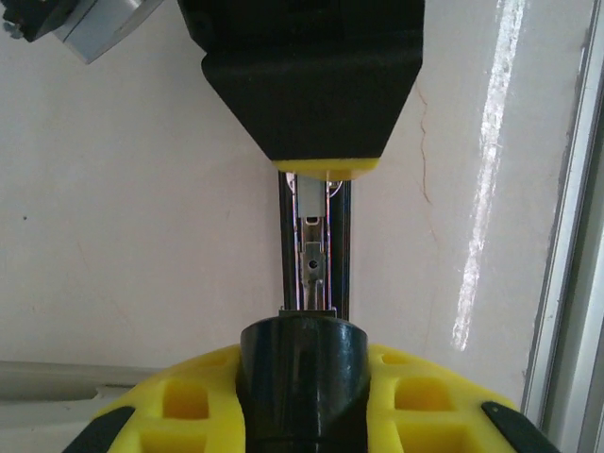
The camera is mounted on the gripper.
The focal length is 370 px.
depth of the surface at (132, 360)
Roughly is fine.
It's 21 cm away.
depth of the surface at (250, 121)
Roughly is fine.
It's 11 cm away.
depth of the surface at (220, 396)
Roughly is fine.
It's 7 cm away.
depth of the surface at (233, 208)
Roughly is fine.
It's 20 cm away.
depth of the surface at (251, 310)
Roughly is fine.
It's 20 cm away.
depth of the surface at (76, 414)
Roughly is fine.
It's 18 cm away.
